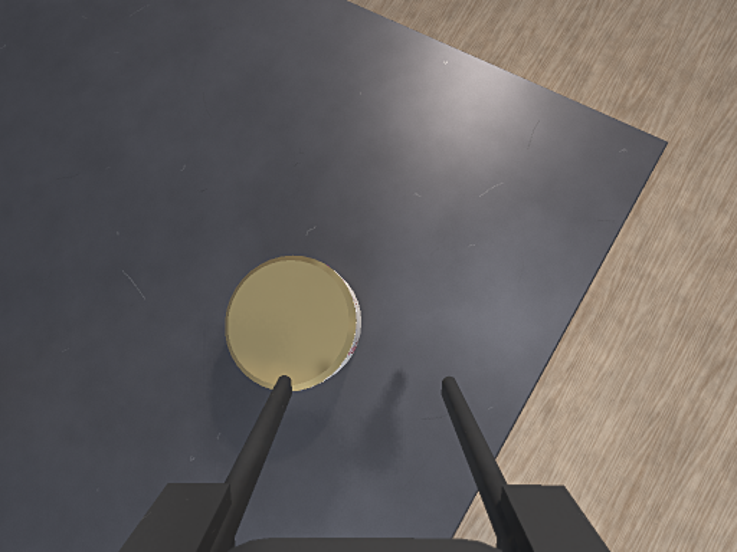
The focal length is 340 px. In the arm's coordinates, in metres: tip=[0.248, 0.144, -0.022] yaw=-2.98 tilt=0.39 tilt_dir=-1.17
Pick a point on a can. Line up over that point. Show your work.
Can: at (292, 322)
Spot straight below the gripper: (377, 370)
Offset right in the image ≈ -0.050 m
Offset up in the image ≈ 0.031 m
Image right, in the arm's axes = (cos(yaw), sin(yaw)) = (cos(-2.98), sin(-2.98)) = (-0.987, -0.161)
Image up, in the arm's axes = (-sin(yaw), cos(yaw)) = (0.161, -0.987)
Move = offset right × image right + offset up × image up = -0.050 × (-0.987, -0.161) + 0.031 × (0.161, -0.987) = (0.054, -0.023) m
Goal = tip + move = (0.248, 0.144) + (0.054, -0.023) = (0.302, 0.121) m
Length of the move = √(0.054² + (-0.023)²) = 0.059 m
Already lined up (within 0.02 m)? 0.059 ≥ 0.02, so no
